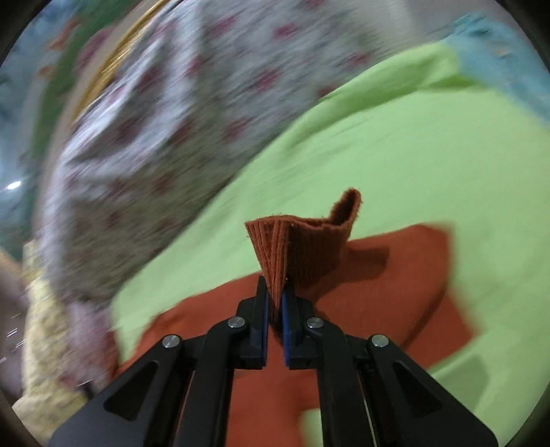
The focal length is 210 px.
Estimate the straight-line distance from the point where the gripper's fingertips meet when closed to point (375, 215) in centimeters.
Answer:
16.9

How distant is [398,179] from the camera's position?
23.2cm

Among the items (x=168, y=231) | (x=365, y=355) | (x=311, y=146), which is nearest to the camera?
(x=365, y=355)

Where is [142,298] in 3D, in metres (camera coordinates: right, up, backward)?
(-0.362, -0.197, -0.490)

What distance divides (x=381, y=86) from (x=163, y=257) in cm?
62.3

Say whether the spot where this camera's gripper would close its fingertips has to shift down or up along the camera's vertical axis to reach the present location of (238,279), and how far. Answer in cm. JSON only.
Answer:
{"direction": "down", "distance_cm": 4.5}

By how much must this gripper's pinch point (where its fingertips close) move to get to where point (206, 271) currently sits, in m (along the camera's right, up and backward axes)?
(-0.132, -0.049, -0.268)

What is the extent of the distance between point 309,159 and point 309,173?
0.098 feet

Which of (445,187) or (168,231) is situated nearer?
(445,187)

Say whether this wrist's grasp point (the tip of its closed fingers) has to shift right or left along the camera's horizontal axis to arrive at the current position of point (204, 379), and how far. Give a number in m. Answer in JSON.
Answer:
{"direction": "left", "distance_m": 0.020}

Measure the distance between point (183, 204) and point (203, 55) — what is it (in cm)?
31.7

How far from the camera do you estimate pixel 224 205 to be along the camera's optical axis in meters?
0.418

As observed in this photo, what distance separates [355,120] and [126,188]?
1.540 feet

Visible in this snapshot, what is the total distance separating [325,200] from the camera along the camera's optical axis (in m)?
0.297

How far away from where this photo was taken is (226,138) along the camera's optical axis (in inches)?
14.96

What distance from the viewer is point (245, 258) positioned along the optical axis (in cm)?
34.8

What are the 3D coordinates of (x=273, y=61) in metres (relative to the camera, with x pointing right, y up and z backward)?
(0.002, 0.317, -0.316)

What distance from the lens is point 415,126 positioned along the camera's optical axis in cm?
24.5

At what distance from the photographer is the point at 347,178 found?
28.8 cm

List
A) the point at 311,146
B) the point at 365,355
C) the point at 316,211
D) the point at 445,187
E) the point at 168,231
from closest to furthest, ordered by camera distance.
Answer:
the point at 365,355 → the point at 445,187 → the point at 316,211 → the point at 311,146 → the point at 168,231

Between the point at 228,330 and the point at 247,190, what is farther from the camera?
the point at 247,190

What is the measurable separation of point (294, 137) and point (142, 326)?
1.961 ft

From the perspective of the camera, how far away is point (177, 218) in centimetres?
44.7

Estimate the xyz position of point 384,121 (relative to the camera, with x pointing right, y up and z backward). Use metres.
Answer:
(0.187, 0.179, -0.290)

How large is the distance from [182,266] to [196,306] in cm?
12.5

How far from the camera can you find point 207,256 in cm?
41.3
